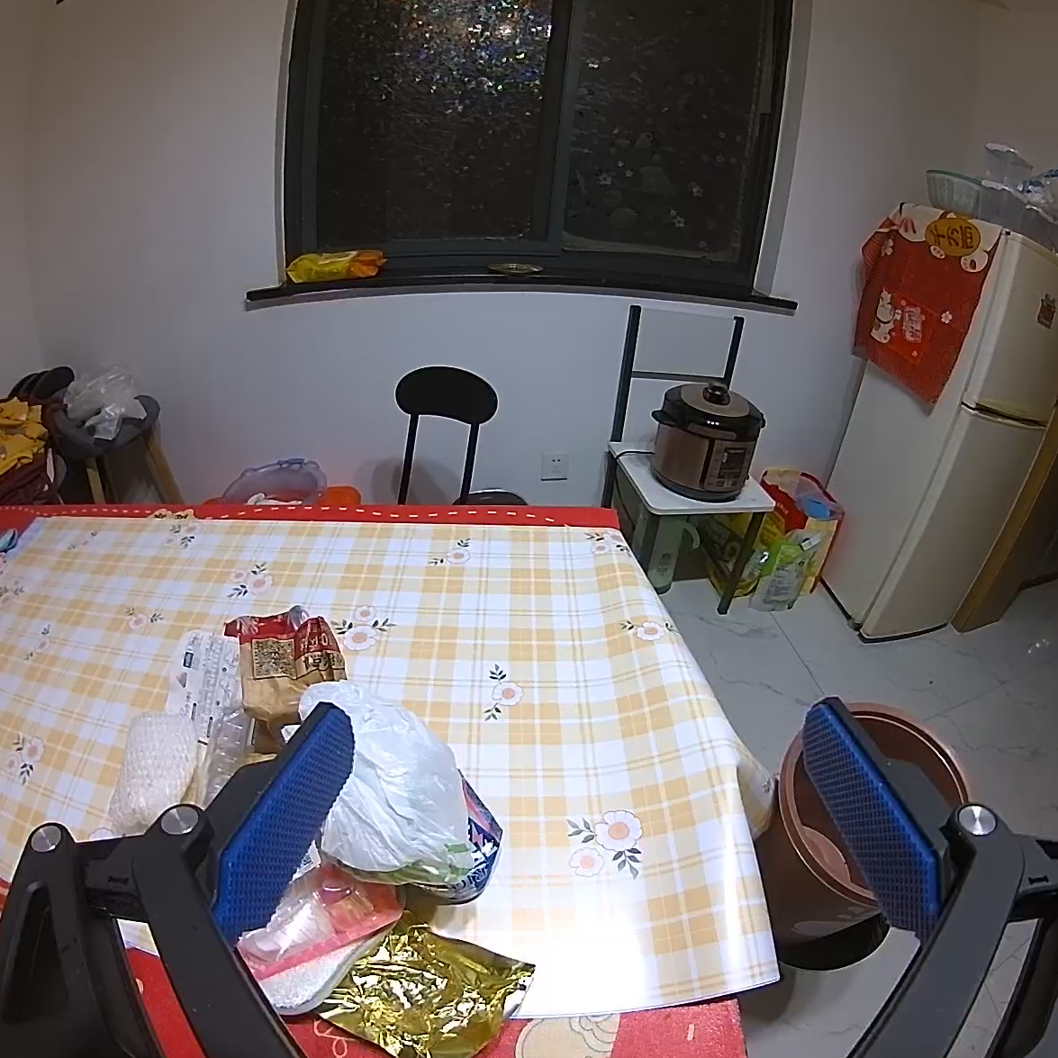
Is the x-value of the gold foil wrapper larger than that of the rice cooker in the image? -> No
Which of the rice cooker or the gold foil wrapper would a wiper moving upward from the image's bottom border reach sooner? -> The gold foil wrapper
Which side of the image, left or right, is farther from the rice cooker? -> Left
If someone denied that the gold foil wrapper is farther from the camera than the rice cooker, would they be right or wrong? -> Right
